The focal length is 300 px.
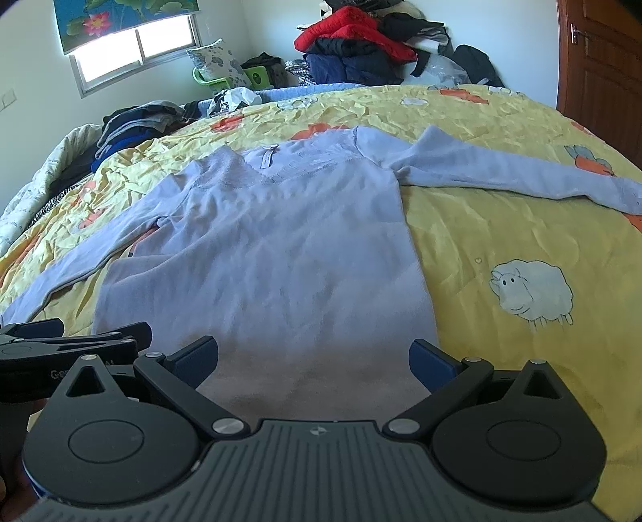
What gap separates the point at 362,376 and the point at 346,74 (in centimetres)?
160.2

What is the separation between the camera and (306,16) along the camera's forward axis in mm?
1802

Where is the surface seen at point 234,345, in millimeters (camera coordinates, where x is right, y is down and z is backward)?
(-55, 52, -192)

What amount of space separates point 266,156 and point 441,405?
0.42 m

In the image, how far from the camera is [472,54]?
53.19 inches

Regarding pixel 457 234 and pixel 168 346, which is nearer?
pixel 168 346

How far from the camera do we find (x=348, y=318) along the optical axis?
0.633ft

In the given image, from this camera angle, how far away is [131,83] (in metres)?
1.60

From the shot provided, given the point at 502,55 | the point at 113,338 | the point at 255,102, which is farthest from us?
the point at 502,55

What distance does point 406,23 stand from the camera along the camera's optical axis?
4.040 feet

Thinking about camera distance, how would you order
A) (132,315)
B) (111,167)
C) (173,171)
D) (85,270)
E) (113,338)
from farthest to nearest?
1. (111,167)
2. (173,171)
3. (85,270)
4. (132,315)
5. (113,338)

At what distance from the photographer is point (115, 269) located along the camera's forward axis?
254 mm

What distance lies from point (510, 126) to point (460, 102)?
0.572 ft

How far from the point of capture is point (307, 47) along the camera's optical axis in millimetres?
1476

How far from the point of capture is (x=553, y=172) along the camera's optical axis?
28.3cm

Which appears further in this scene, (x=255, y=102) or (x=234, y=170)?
(x=255, y=102)

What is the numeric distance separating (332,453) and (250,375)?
0.445 ft

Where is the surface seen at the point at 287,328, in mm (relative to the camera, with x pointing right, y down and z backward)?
(-19, 40, -195)

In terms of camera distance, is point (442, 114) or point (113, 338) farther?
point (442, 114)

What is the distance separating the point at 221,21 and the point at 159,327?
296.0 centimetres

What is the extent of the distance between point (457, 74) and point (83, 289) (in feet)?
6.01

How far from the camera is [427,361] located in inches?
4.25

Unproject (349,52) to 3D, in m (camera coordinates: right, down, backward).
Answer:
(0.173, -1.126, -1.257)
